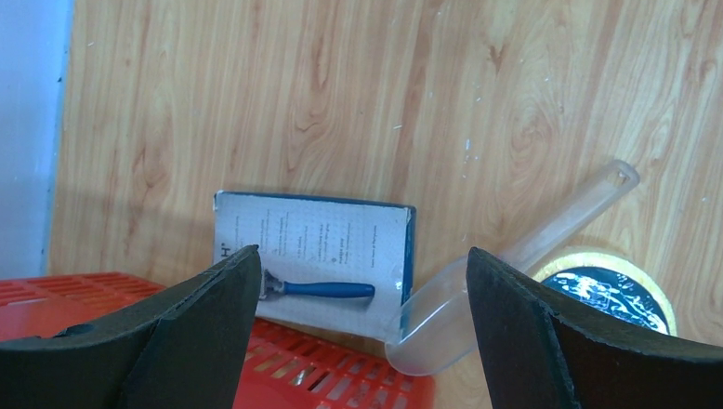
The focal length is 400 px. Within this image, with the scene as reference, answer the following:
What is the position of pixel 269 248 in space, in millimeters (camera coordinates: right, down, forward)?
(-83, 40, 366)

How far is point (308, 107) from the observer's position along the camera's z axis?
387mm

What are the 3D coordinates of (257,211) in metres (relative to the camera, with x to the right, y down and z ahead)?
(-0.095, 0.006, 0.370)

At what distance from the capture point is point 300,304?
357mm

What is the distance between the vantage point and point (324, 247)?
13.64 inches

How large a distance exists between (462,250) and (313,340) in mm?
159

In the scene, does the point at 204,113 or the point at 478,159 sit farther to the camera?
the point at 204,113

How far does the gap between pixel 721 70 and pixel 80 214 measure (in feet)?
2.126

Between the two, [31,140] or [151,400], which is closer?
[151,400]

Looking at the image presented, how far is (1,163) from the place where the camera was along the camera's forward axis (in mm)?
483

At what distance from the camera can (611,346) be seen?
0.064m

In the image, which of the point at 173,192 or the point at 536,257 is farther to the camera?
the point at 173,192

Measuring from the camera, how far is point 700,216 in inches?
11.22

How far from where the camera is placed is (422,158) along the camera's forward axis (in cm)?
35.2

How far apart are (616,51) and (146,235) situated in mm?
492

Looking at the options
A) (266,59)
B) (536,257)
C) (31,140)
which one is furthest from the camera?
(31,140)

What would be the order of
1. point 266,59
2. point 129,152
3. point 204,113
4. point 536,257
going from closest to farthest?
point 536,257, point 266,59, point 204,113, point 129,152

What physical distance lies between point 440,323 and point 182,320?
0.257 metres

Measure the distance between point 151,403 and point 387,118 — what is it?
1.039ft

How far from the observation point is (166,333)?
0.257ft

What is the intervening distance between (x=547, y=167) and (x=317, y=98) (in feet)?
0.703

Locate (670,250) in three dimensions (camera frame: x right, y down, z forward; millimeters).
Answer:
(229, 34, 291)

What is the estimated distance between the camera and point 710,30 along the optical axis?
0.921 feet
